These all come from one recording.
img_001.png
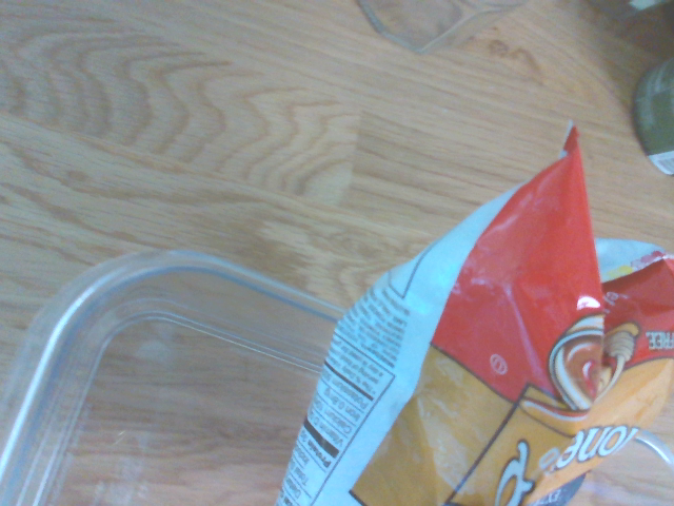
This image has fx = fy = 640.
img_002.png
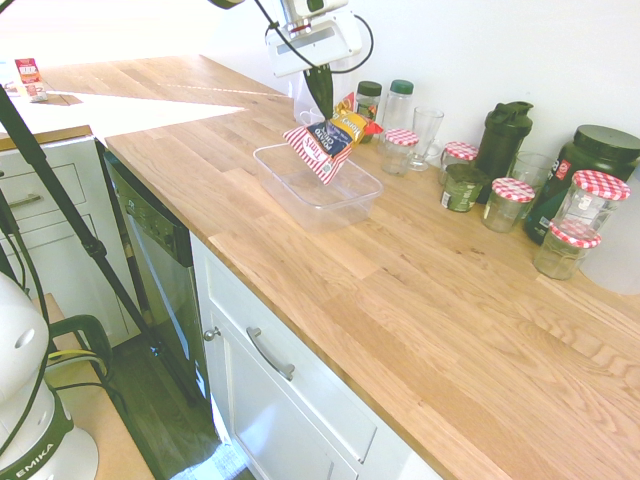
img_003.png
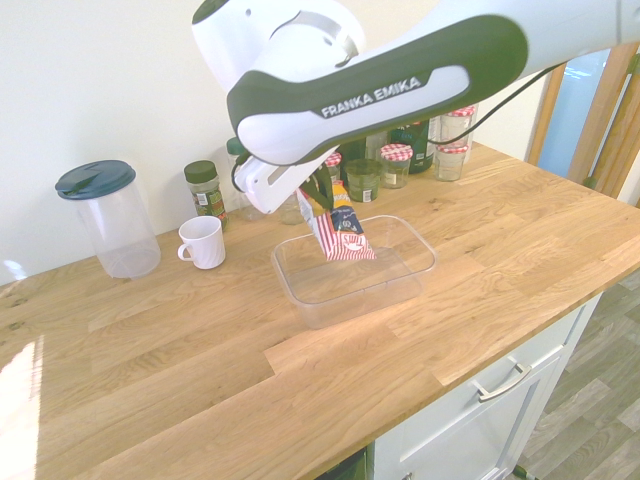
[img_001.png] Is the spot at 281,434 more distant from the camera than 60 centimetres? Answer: no
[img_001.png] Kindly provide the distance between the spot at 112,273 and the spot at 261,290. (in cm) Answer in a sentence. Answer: distance from the spot at 112,273 to the spot at 261,290 is roughly 7.5 centimetres
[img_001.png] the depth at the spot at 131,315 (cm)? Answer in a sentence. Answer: The distance from the camera to the spot at 131,315 is 31.1 centimetres.
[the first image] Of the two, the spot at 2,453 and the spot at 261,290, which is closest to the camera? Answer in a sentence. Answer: Of the spot at 2,453 and the spot at 261,290, the shallower in depth is the spot at 2,453.
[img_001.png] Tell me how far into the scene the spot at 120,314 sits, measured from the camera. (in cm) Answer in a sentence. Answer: Measured from the camera, the spot at 120,314 is 31.0 centimetres away.
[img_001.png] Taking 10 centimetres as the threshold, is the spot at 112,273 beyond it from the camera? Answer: yes
